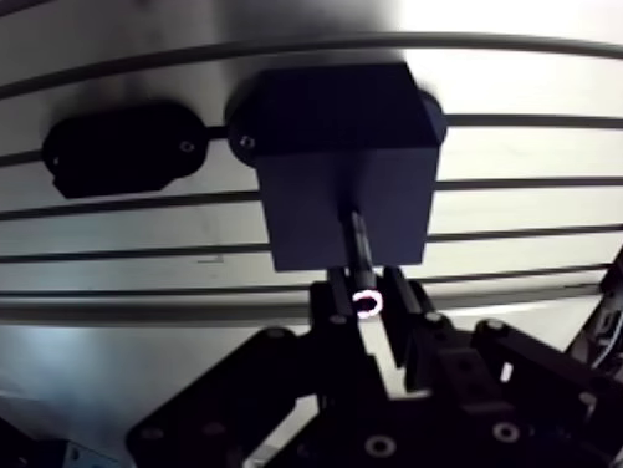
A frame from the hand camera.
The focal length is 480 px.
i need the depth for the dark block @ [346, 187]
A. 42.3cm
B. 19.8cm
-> B.
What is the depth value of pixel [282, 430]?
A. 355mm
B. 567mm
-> B.
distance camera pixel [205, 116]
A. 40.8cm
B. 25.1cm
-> B.
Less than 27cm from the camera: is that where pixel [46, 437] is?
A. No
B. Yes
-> A.
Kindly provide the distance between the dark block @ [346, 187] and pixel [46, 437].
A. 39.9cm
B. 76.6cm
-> B.
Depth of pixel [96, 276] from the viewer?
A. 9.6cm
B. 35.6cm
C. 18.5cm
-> B.
